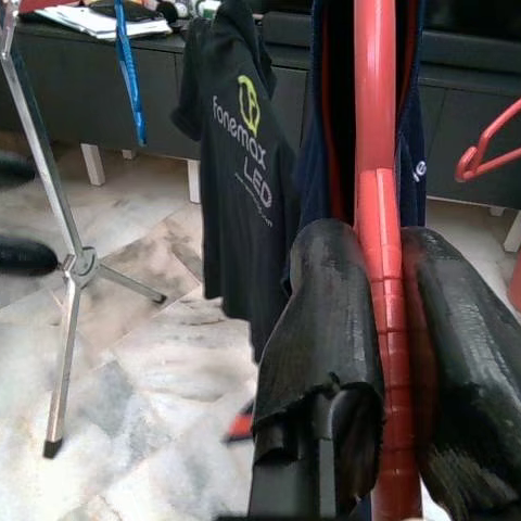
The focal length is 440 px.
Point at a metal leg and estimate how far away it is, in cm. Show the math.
Position in the image: (58, 407)
Edges: (51, 457), (74, 281)
Size in the image = √((74 - 51)² + (457 - 281)²) = 177 px
True size ≈ 34.7 cm
Distance from the camera = focal length × true size / size in the image = 440 × 34.7 / 177 = 86.3 cm
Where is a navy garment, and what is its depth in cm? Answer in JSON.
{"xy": [325, 168], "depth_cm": 12.1}
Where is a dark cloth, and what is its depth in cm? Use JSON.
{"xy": [251, 203], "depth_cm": 56.5}
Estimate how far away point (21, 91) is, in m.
0.679
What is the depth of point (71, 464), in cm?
83.2
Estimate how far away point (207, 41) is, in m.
0.525
